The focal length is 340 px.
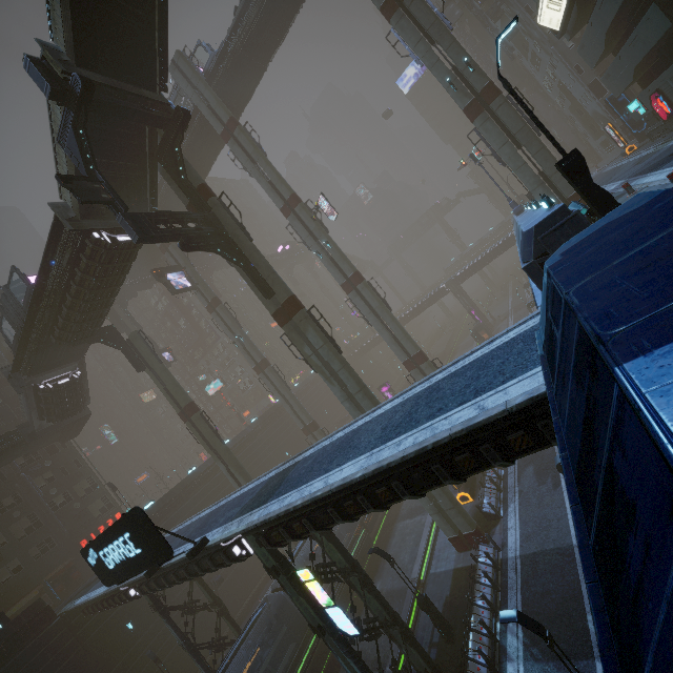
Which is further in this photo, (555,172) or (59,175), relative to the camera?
(555,172)

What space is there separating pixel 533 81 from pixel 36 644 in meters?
89.3

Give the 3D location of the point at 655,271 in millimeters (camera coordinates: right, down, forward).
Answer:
(1821, -369, 1920)

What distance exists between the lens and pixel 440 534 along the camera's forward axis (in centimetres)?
2389

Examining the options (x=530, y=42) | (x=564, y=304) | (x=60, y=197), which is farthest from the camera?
(x=530, y=42)

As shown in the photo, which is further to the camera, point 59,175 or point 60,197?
point 60,197

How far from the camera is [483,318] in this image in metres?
61.9

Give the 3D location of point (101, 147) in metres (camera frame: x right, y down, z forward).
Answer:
(-12.79, -10.27, 18.31)

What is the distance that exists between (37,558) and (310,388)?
4019 centimetres

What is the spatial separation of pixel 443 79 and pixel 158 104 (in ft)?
60.0

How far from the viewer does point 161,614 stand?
67.8 feet

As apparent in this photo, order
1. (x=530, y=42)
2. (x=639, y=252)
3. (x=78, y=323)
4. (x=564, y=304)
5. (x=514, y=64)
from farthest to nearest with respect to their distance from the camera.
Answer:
1. (x=514, y=64)
2. (x=530, y=42)
3. (x=78, y=323)
4. (x=564, y=304)
5. (x=639, y=252)

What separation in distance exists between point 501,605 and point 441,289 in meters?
50.1

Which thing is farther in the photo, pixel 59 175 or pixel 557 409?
pixel 59 175

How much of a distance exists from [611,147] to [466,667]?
6087 cm

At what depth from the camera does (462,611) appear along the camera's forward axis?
58.0 feet

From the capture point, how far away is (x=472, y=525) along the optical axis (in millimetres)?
20281

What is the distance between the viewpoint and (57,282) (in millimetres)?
21609

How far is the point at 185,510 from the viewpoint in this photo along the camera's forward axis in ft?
120

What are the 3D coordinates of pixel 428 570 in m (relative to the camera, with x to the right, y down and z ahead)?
(6.37, 16.19, 23.28)

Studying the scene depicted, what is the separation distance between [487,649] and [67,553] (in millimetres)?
43437

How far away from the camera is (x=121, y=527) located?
12039 millimetres

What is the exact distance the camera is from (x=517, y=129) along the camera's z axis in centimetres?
2180
